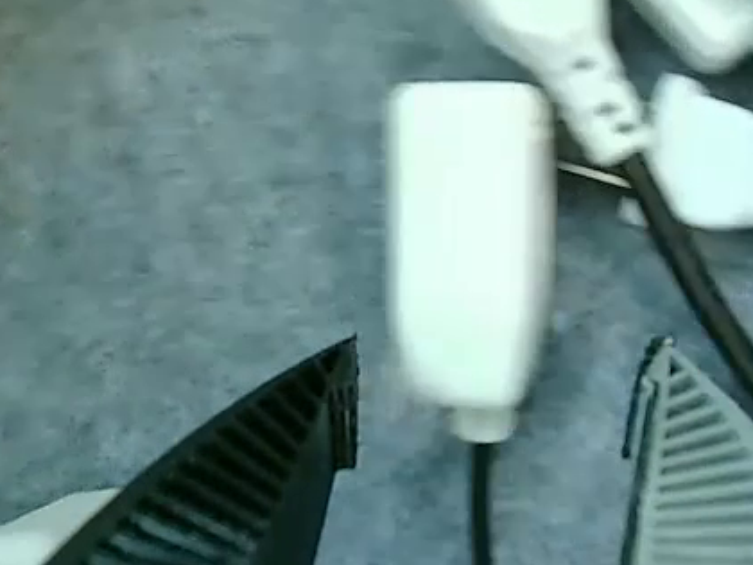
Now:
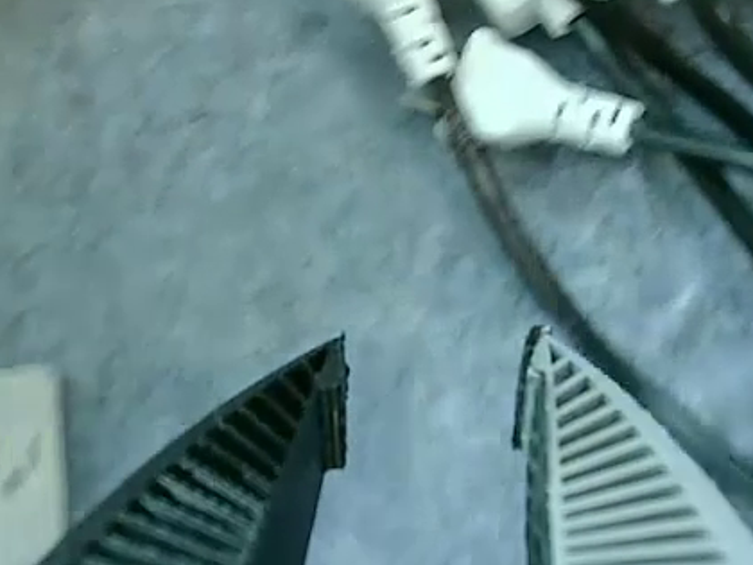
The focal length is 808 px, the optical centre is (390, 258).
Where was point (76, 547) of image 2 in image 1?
on the gripper
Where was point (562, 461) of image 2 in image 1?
on the gripper
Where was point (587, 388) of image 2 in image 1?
on the gripper
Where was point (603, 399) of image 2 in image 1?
on the gripper
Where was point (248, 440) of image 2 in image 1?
on the gripper
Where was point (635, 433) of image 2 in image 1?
on the gripper
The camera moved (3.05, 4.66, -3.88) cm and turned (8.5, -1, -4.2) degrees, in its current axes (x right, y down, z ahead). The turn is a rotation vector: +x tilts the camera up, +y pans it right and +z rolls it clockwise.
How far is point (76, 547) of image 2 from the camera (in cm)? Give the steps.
Same point in image 1: it moves with the camera, so can't triangulate
Depth by eye ≈ 8.6 cm
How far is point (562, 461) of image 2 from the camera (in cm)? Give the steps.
Same point in image 1: it moves with the camera, so can't triangulate
Depth by eye ≈ 9.9 cm
